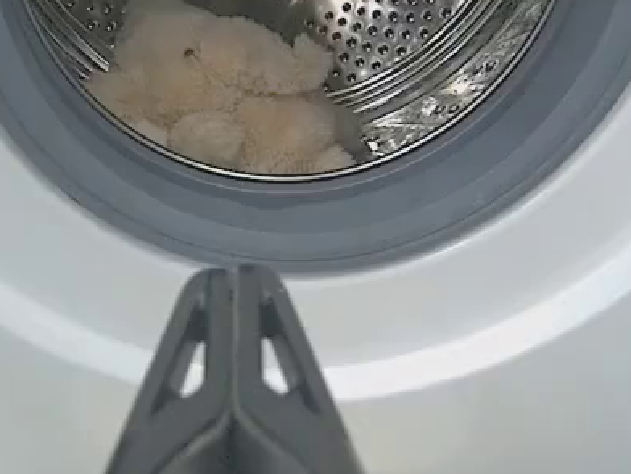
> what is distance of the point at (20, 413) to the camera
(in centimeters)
45.9 centimeters
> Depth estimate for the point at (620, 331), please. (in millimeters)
460 millimeters
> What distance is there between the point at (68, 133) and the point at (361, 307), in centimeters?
19.0 centimeters
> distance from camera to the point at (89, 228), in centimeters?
41.8 centimeters
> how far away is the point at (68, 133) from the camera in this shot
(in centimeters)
38.8 centimeters
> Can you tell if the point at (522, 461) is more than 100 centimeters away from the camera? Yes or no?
no
